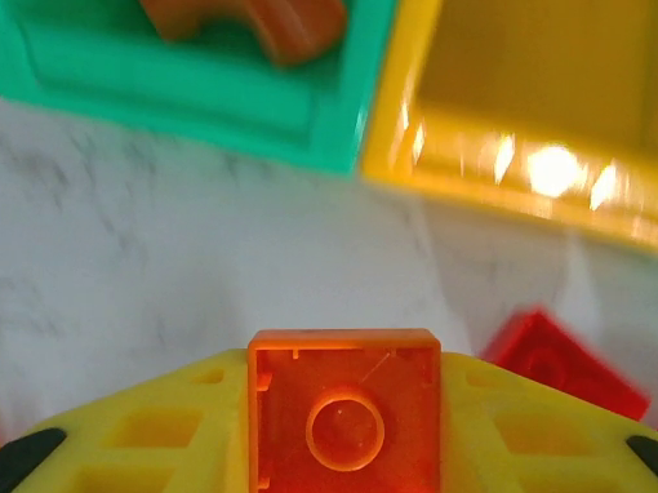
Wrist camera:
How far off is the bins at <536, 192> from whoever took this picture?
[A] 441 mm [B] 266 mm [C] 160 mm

[C]

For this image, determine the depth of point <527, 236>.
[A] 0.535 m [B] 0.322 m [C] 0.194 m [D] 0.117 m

[C]

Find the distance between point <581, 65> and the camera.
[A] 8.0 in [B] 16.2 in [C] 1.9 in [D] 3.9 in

[A]

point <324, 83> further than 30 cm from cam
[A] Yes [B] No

[B]

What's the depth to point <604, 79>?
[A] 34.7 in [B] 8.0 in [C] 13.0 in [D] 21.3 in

[B]

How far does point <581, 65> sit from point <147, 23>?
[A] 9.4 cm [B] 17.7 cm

[B]

